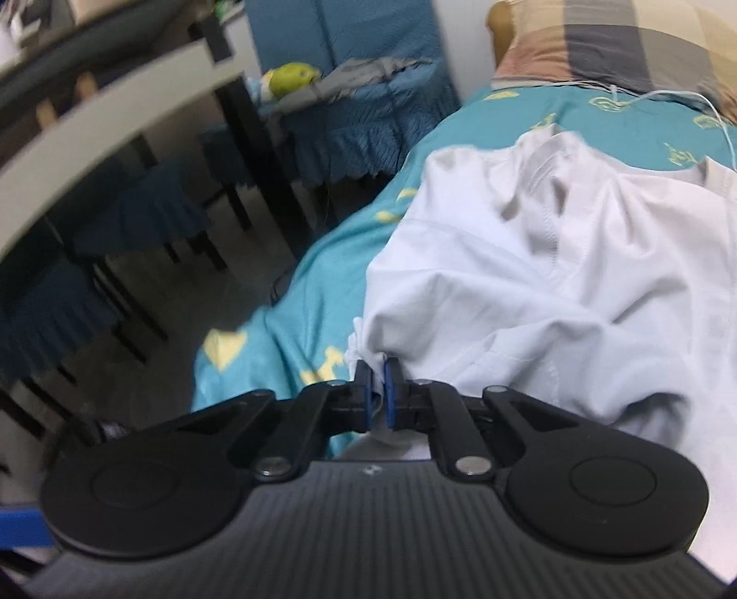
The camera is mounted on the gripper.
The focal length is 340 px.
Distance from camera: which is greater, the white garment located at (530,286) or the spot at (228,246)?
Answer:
The spot at (228,246).
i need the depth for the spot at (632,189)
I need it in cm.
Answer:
16.1cm.
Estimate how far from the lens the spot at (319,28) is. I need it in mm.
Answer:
884mm.
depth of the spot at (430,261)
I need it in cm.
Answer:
16.3cm.
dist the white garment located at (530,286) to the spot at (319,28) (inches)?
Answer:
45.4in.
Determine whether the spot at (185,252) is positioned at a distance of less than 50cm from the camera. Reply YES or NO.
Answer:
NO.
